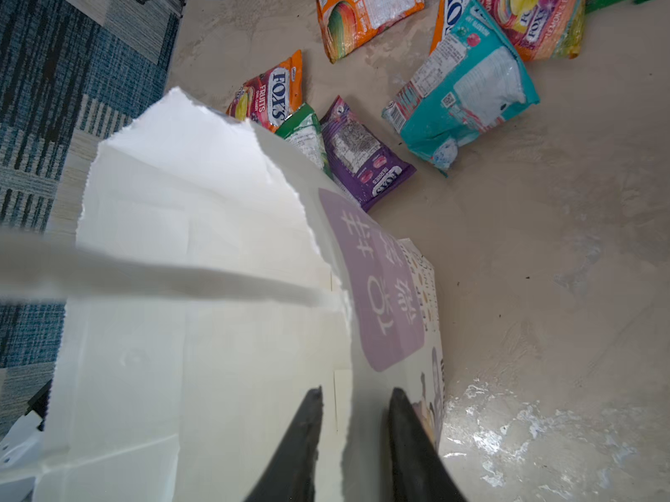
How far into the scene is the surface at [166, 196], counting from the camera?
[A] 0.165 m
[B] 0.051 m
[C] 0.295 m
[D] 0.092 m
A
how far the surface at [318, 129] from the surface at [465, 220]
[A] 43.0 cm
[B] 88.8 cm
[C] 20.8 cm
C
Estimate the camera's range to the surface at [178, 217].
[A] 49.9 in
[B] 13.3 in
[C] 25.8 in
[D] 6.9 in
D
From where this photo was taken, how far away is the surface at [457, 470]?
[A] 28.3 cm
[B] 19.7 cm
A
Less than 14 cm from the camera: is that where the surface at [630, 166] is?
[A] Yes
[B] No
B
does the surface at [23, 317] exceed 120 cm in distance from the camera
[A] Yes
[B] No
B
